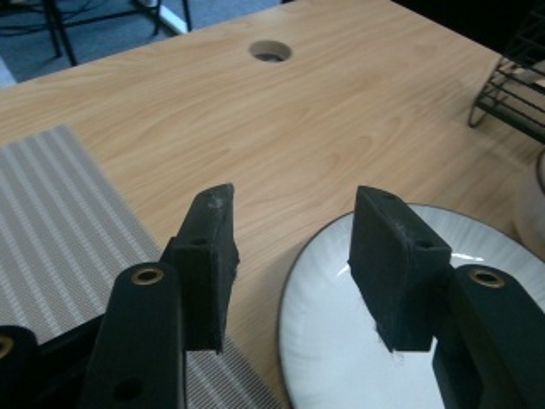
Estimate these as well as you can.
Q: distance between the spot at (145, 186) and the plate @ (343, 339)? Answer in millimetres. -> approx 180 millimetres
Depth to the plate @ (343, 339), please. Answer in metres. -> About 0.211 metres from the camera.
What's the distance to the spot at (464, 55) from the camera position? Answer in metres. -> It's 0.463 metres away.
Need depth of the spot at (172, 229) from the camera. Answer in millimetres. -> About 259 millimetres from the camera.
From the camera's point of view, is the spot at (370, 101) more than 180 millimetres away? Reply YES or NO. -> YES
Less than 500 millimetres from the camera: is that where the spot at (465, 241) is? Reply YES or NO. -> YES
